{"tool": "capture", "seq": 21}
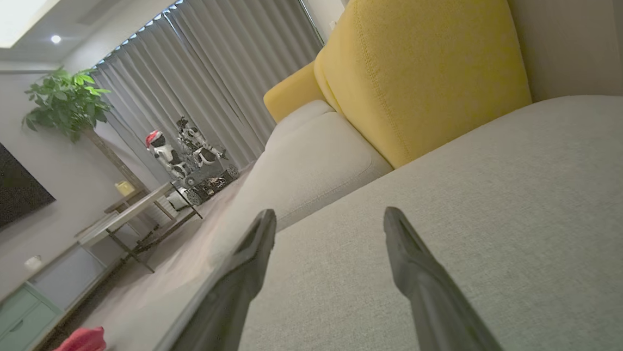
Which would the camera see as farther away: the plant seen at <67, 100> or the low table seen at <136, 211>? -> The plant
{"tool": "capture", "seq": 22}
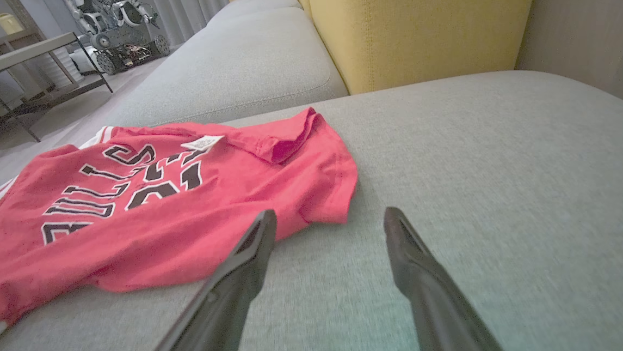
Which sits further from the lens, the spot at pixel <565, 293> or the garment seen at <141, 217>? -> The garment seen at <141, 217>
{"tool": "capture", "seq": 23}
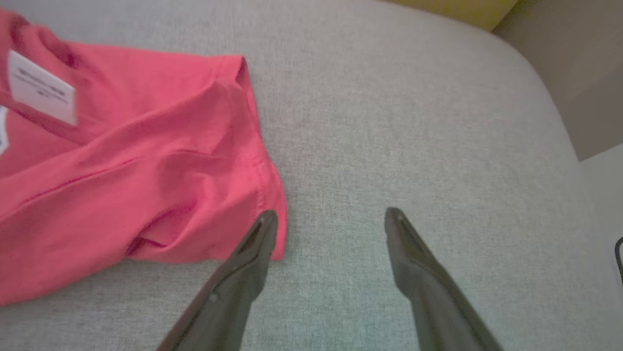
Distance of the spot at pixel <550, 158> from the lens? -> About 24.2 cm
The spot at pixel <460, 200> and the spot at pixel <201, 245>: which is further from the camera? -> The spot at pixel <460, 200>
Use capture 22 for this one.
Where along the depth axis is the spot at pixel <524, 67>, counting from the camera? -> About 48.7 cm
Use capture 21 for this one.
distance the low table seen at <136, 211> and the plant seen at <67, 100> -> About 170.8 cm
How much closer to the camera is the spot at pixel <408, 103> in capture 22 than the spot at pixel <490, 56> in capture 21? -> 16.6 cm
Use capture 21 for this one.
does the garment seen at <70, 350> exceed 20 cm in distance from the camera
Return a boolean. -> True
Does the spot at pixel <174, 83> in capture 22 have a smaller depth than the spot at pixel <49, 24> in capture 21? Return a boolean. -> True
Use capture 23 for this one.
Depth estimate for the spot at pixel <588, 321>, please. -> About 17.7 cm
